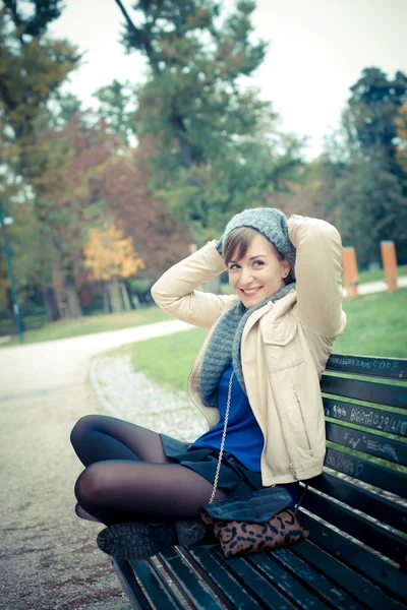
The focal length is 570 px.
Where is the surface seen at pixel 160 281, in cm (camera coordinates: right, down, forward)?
(-24, -13, 313)

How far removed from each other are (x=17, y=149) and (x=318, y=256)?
2568 centimetres

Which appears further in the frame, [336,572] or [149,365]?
[149,365]

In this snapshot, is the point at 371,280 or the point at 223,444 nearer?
the point at 223,444

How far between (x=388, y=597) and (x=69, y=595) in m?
1.86

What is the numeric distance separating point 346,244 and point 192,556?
40652 mm

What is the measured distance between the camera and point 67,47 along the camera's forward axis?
83.0 ft

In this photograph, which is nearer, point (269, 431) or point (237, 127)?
point (269, 431)

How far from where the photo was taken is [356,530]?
7.03 ft

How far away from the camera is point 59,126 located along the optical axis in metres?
37.8

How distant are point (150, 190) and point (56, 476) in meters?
30.4

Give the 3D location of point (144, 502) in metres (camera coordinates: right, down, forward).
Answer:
(-0.22, 0.76, 2.19)

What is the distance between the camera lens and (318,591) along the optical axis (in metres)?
1.80

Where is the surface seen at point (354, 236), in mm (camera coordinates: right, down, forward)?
(10521, -4782, 39938)

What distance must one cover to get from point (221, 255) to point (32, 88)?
84.5ft

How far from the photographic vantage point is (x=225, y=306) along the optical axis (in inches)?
116

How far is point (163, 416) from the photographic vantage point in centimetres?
685

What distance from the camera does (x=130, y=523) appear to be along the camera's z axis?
2.22 m

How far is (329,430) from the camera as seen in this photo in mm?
2463

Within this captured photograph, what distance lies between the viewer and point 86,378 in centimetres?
1056

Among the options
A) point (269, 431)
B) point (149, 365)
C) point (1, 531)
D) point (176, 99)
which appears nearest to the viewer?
point (269, 431)

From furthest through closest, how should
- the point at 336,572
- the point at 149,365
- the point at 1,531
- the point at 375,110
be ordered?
the point at 375,110 > the point at 149,365 > the point at 1,531 > the point at 336,572

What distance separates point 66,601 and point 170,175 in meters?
22.9
